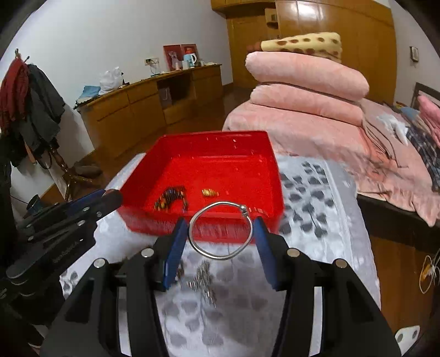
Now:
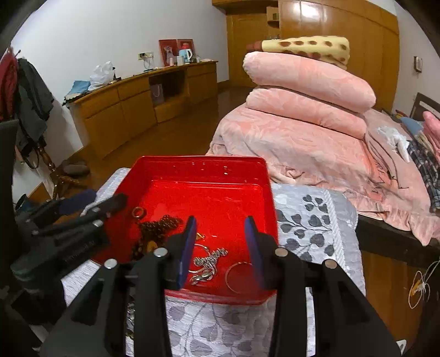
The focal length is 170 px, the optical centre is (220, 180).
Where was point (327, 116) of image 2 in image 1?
[324, 105]
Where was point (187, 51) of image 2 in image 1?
[192, 55]
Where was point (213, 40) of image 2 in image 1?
[215, 44]
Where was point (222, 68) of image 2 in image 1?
[226, 71]
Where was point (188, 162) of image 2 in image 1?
[203, 138]
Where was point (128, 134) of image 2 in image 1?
[138, 135]
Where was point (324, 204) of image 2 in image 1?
[322, 169]
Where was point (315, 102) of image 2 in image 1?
[312, 93]
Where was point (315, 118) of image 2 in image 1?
[314, 108]
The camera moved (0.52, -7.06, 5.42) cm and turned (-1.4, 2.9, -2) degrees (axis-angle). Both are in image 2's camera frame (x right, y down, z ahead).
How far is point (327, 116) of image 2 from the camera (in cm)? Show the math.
In image 1: (324, 105)
Lens distortion: too large to triangulate
Estimated depth ≈ 61.0 cm
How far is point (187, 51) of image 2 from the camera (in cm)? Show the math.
In image 1: (192, 55)
Lens distortion: too large to triangulate
Estimated depth ≈ 169.3 cm
